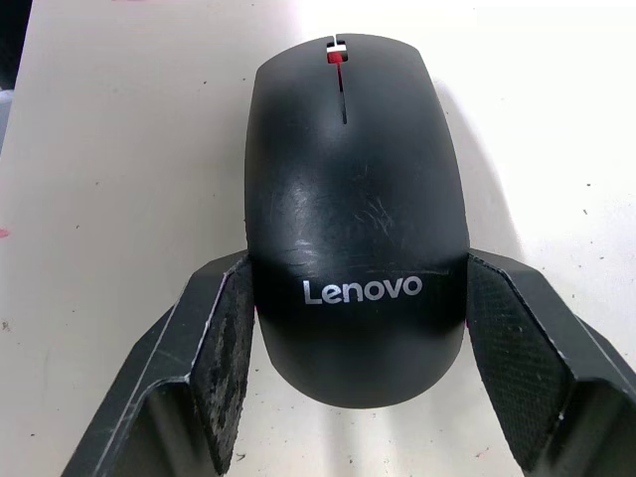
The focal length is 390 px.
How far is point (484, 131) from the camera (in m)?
0.133
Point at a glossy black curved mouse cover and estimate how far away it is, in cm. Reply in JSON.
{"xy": [356, 219], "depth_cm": 8.5}
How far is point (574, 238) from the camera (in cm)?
12.0
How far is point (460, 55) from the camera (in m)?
0.143
